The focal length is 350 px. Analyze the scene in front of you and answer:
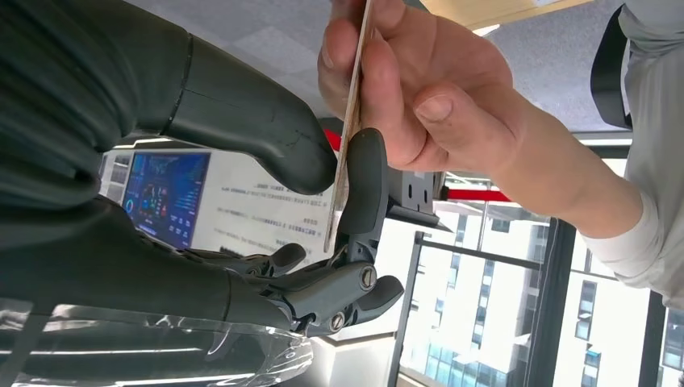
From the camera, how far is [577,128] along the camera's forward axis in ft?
9.00

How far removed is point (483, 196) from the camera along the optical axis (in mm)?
1437

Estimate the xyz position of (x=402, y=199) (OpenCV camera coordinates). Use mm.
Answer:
(210, 4, 1181)

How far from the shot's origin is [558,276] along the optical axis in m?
2.80

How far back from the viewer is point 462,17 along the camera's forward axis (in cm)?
50.3

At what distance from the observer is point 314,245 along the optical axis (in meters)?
3.34

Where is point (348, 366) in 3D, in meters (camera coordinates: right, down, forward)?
(0.065, 1.555, 3.194)

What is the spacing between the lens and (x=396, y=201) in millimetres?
1166

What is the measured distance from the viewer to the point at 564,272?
2.79 meters

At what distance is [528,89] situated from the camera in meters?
2.27

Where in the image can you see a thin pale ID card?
(348, 137)
